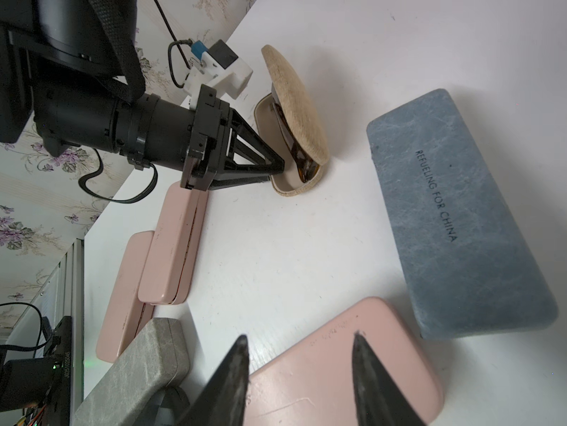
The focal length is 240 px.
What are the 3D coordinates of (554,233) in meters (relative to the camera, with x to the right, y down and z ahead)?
(0.168, 0.012, 0.140)

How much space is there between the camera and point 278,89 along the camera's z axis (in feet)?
0.679

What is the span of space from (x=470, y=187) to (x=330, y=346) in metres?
0.132

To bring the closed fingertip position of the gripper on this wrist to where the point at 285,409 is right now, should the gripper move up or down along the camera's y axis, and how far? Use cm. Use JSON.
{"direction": "down", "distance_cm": 7.7}

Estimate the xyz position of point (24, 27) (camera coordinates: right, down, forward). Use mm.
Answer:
(-161, -107, 155)

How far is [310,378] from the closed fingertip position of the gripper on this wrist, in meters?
0.089

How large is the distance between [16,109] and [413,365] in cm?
29.3

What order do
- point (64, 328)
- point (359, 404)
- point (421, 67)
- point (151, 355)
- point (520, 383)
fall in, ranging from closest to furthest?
1. point (359, 404)
2. point (520, 383)
3. point (421, 67)
4. point (151, 355)
5. point (64, 328)

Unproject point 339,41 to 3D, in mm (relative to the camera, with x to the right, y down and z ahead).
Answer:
(76, -215, 318)

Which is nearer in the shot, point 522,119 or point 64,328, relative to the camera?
point 522,119

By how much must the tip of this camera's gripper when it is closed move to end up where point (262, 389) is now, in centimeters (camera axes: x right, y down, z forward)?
(-2.0, 7.3, 8.5)

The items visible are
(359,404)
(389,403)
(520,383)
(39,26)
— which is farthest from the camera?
(39,26)

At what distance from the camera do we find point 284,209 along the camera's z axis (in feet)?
0.869

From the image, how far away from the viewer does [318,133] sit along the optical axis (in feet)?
0.719

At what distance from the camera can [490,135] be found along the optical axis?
0.584 feet

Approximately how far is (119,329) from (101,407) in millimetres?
76

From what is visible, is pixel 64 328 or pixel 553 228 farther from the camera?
pixel 64 328

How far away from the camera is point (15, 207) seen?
0.540 metres

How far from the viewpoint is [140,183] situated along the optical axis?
1.749 feet

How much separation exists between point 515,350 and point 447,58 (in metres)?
0.231

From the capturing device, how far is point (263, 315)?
0.234 metres

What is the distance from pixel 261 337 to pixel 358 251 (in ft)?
0.390

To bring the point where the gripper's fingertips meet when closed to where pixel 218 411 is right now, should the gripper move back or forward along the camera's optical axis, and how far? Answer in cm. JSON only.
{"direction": "back", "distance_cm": 3.2}

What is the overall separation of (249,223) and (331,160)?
0.118 metres

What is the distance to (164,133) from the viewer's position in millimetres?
204

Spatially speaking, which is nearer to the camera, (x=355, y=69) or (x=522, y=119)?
(x=522, y=119)

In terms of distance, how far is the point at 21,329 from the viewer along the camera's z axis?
1.985ft
